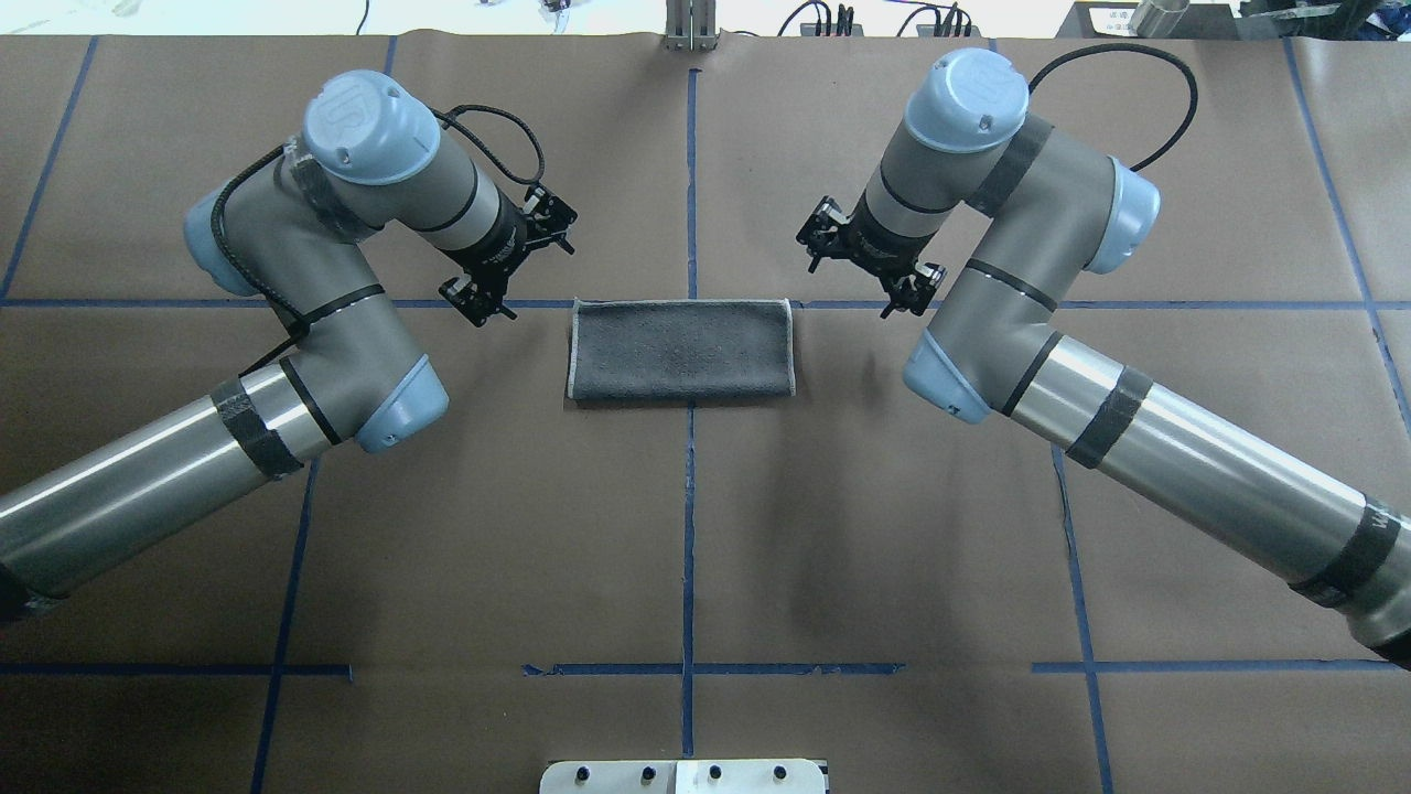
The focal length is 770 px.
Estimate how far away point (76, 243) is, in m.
0.914
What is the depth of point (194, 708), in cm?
73.6
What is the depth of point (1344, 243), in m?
0.937
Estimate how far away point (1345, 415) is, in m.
0.856
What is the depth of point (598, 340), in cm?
87.0
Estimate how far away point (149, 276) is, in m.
0.902
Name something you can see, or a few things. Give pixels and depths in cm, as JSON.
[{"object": "white base mounting plate", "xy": [620, 775], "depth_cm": 70.6}, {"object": "aluminium frame post", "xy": [690, 24], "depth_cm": 98.9}, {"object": "small metal cup", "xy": [1151, 19], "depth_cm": 108.2}]
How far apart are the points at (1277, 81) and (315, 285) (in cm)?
118.8
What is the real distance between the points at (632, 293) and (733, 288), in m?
0.119
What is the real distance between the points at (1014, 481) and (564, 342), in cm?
51.7
